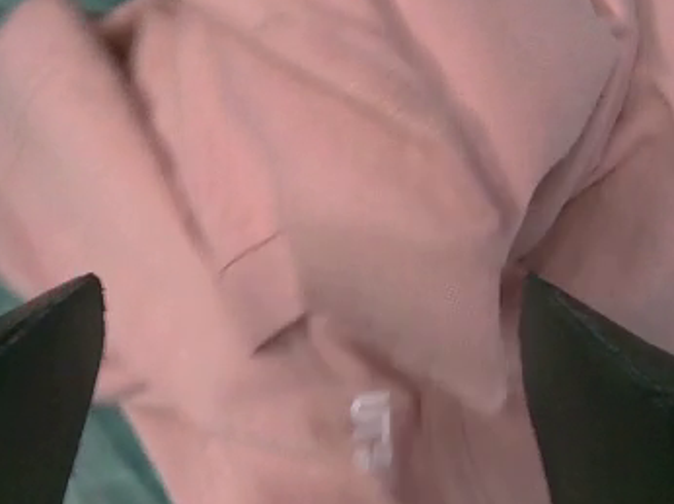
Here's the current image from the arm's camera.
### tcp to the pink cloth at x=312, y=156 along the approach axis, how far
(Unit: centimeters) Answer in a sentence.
Measured along the approach axis, the fingertips are short of the pink cloth by 3.7 cm.

